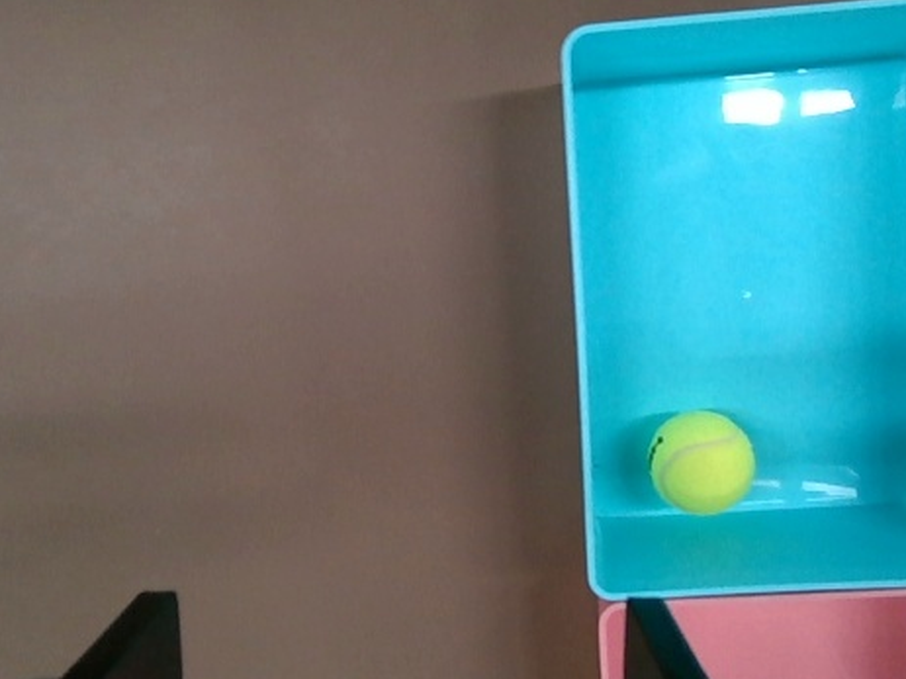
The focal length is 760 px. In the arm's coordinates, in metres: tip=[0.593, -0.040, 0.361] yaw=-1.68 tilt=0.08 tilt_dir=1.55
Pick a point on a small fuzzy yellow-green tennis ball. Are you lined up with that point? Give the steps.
Small fuzzy yellow-green tennis ball: at (699, 451)
Where the gripper would land: (478, 360)
Error right in the picture ≈ 0.136 m
Error up in the picture ≈ -0.046 m
Picture right, in the arm's axes = (cos(yaw), sin(yaw)) = (cos(-1.68), sin(-1.68)) = (-0.109, -0.994)
Picture up, in the arm's axes = (-sin(yaw), cos(yaw)) = (0.994, -0.109)
Move = error right × picture right + error up × picture up = 0.136 × (-0.109, -0.994) + (-0.046) × (0.994, -0.109) = (-0.061, -0.130) m
Goal = tip + move = (0.593, -0.040) + (-0.061, -0.130) = (0.532, -0.170) m
Length of the move = √((-0.061)² + (-0.130)²) = 0.144 m
Lined up (within 0.02 m)? 0.144 ≥ 0.02, so no
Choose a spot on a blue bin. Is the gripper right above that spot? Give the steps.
Blue bin: at (799, 179)
Where the gripper would land: (478, 360)
Error right in the picture ≈ 0.209 m
Error up in the picture ≈ 0.120 m
Picture right, in the arm's axes = (cos(yaw), sin(yaw)) = (cos(-1.68), sin(-1.68)) = (-0.109, -0.994)
Picture up, in the arm's axes = (-sin(yaw), cos(yaw)) = (0.994, -0.109)
Move = error right × picture right + error up × picture up = 0.209 × (-0.109, -0.994) + 0.120 × (0.994, -0.109) = (0.096, -0.221) m
Goal = tip + move = (0.593, -0.040) + (0.096, -0.221) = (0.689, -0.261) m
Length of the move = √(0.096² + (-0.221)²) = 0.241 m
Lined up (within 0.02 m)? 0.241 ≥ 0.02, so no
